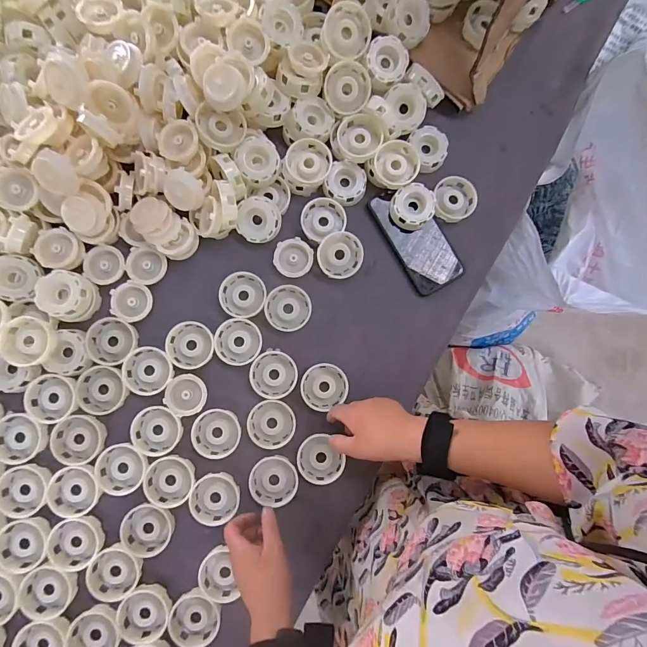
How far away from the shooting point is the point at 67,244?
1.540ft

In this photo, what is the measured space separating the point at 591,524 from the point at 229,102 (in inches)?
21.46

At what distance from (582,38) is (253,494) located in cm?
78.4

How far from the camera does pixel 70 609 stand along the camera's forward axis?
44.1cm

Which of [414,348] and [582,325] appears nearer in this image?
[414,348]

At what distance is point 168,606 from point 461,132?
73.9cm

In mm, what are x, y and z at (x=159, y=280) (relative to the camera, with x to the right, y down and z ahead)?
(-222, -58, 486)

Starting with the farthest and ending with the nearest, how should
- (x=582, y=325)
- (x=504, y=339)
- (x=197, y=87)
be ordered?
(x=582, y=325), (x=504, y=339), (x=197, y=87)

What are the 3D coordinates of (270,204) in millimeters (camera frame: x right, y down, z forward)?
(-70, -156, 475)

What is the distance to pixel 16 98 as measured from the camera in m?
0.430

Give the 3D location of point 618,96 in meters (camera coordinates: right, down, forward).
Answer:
(0.427, -0.329, 0.522)

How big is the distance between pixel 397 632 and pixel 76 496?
1.403 ft

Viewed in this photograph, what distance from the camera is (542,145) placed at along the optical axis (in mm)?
518

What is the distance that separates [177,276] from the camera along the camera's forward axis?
49.2cm

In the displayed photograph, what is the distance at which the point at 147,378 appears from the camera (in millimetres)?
471

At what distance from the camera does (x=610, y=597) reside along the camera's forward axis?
6.54 inches

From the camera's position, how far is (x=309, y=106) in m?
0.484

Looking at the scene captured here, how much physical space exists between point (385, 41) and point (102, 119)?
361 mm

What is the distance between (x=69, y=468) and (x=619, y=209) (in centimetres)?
85.9

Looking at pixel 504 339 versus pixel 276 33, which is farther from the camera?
pixel 504 339

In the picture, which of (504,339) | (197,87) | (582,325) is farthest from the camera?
(582,325)

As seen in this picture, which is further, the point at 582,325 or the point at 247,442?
the point at 582,325

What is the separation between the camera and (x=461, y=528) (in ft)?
0.903
